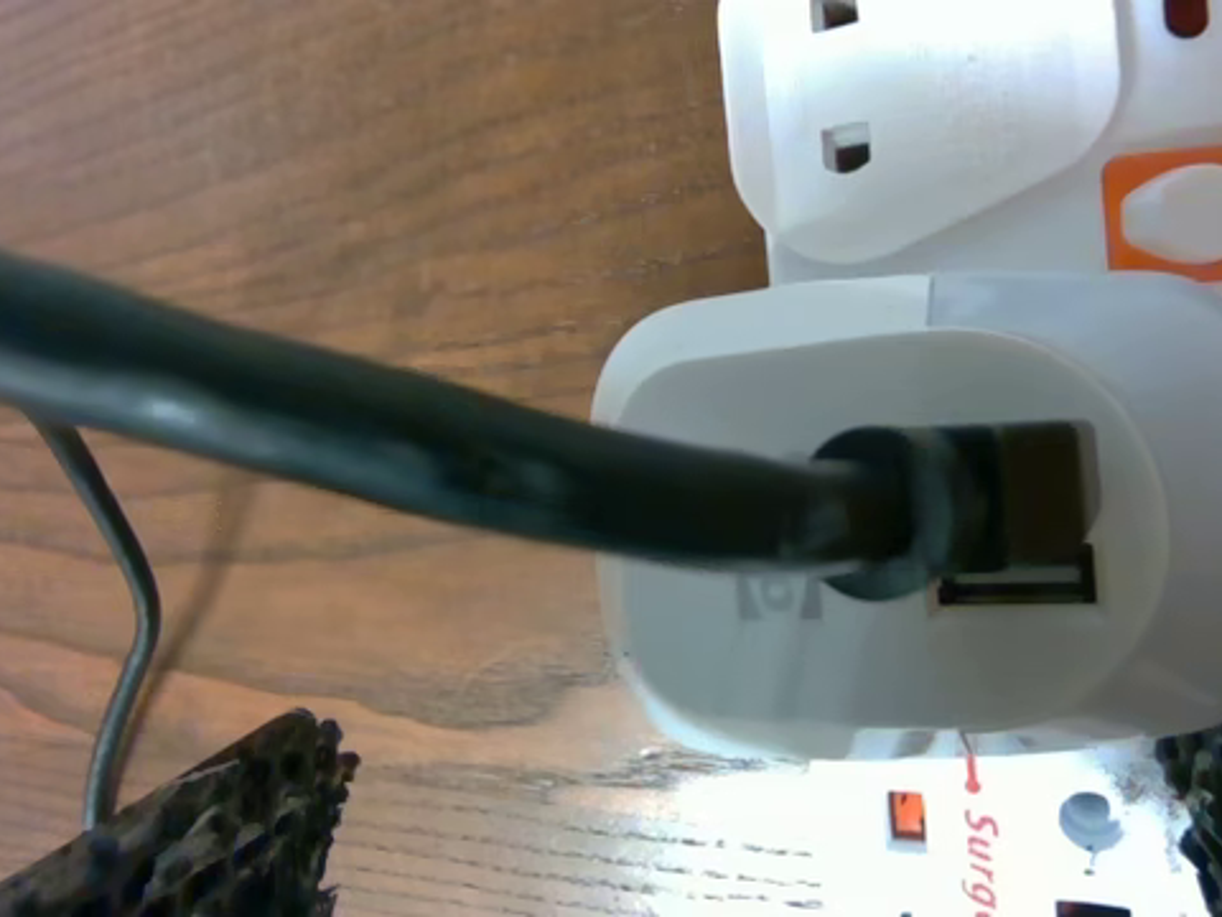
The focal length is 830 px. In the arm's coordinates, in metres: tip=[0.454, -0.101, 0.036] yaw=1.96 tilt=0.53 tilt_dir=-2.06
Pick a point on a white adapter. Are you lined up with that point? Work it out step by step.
White adapter: pixel (777, 666)
Going straight down, the gripper lands at: (713, 757)
Gap right in the picture ≈ 0.010 m
Gap up in the picture ≈ 0.014 m
Picture right, in the arm's axes = (cos(yaw), sin(yaw)) = (cos(1.96), sin(1.96)) = (-0.379, 0.925)
Picture up, in the arm's axes = (-sin(yaw), cos(yaw)) = (-0.925, -0.379)
Move = gap right × picture right + gap up × picture up = 0.010 × (-0.379, 0.925) + 0.014 × (-0.925, -0.379) = (-0.017, 0.004) m
New position = tip + move = (0.454, -0.101) + (-0.017, 0.004) = (0.437, -0.097) m
Distance to move = √((-0.017)² + 0.004²) = 0.017 m
Lined up (within 0.02 m)? 0.017 < 0.02, so yes
